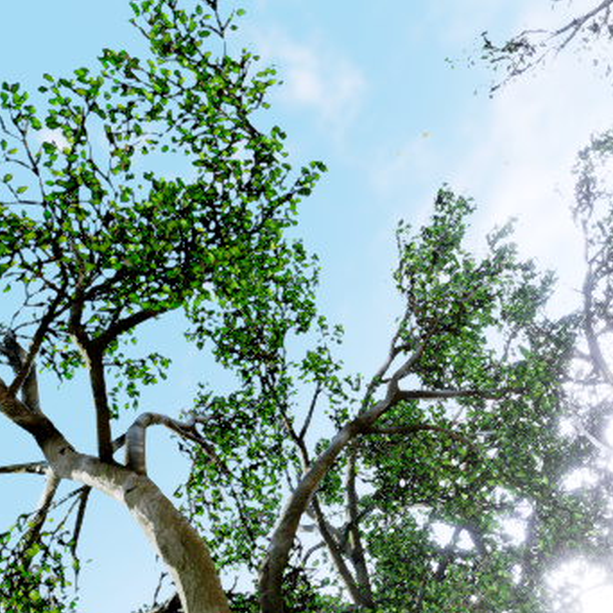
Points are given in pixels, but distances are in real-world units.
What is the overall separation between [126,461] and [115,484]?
0.60 metres

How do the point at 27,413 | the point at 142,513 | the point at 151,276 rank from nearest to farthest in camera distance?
the point at 142,513, the point at 151,276, the point at 27,413

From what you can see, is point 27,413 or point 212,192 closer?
point 212,192

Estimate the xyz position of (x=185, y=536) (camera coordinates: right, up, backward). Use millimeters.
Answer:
(-1215, -2306, -6633)

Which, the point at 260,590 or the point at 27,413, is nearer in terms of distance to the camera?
the point at 260,590

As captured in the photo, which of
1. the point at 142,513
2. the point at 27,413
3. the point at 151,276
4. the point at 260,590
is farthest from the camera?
the point at 27,413

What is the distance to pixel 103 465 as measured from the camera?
7.74 m

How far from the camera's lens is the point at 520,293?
81.7ft

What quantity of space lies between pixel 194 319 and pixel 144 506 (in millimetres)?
6634

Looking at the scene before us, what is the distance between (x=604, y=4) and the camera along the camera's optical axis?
122 ft

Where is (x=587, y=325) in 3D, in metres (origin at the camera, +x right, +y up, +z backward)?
(12.02, -0.64, -23.89)

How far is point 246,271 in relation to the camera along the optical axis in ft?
33.7

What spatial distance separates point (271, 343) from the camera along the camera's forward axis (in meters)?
14.6

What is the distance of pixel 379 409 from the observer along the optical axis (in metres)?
8.94

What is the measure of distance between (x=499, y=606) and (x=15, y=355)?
1021 cm

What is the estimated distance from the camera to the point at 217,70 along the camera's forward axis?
7733mm

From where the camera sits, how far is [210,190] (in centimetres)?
779

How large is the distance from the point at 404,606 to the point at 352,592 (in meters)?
2.46

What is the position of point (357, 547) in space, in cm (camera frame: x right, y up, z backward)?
(154, -648, -1728)

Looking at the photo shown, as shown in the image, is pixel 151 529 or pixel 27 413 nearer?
pixel 151 529

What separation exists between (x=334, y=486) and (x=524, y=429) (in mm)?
6765

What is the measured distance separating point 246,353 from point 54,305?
22.9 feet

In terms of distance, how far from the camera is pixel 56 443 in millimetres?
8542
